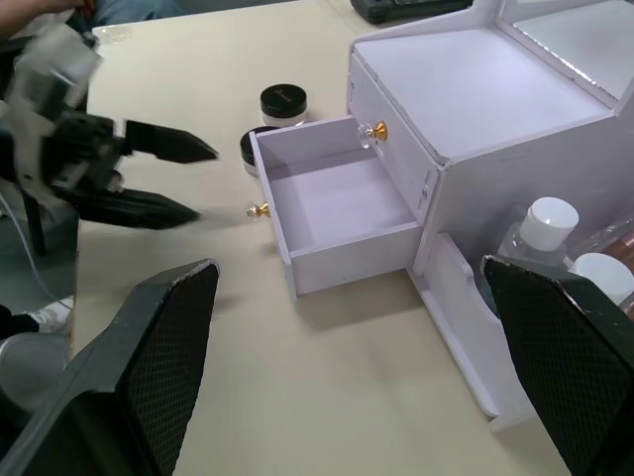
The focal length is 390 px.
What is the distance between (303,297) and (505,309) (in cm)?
22.0

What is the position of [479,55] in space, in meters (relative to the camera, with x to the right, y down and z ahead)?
(0.127, -0.140, 0.300)

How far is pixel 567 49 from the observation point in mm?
291

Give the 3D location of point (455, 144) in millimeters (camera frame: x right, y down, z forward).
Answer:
(82, -53, 228)

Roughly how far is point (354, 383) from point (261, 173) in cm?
17.4

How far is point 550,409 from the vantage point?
0.076 m

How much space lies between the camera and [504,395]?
22.2cm

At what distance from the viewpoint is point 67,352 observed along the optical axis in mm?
430

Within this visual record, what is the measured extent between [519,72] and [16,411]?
52.8cm

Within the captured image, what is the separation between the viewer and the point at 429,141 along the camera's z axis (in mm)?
231

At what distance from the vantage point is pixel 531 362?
8.2 cm

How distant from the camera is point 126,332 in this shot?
63mm

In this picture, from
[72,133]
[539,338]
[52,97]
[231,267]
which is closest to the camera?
[539,338]

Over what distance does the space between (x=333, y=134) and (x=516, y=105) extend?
0.156m

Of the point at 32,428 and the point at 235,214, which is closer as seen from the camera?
the point at 32,428

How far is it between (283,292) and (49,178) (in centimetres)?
18.1

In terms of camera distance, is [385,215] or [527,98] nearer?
[527,98]

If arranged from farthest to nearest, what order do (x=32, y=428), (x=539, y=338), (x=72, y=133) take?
(x=72, y=133) → (x=539, y=338) → (x=32, y=428)

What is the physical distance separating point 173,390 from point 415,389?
0.220m

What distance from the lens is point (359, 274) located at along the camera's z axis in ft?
0.959

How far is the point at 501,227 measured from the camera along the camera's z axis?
0.903 feet

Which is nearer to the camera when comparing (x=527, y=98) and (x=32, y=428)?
(x=32, y=428)

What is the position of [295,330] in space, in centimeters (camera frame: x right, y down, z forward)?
(-1.6, 7.0, 28.5)
